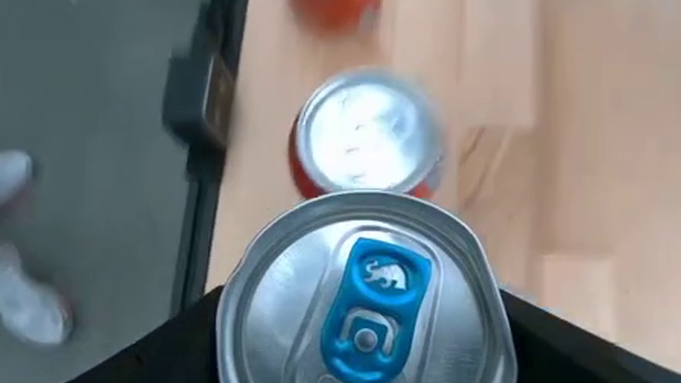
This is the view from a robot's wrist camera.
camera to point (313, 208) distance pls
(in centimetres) About 9.0 centimetres.
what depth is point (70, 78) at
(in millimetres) The camera is 1210 millimetres from point (70, 78).
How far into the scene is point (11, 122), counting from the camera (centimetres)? About 118.0 centimetres.
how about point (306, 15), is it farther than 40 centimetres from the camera Nope
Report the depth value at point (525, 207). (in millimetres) Approximately 306 millimetres.
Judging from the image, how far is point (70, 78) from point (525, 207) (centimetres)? It comes to 123.1 centimetres.
